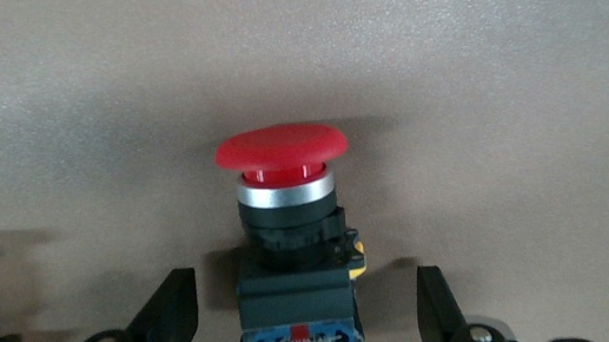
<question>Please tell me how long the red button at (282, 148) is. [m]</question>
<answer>0.036 m</answer>
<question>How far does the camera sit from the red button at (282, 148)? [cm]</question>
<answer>12.9 cm</answer>
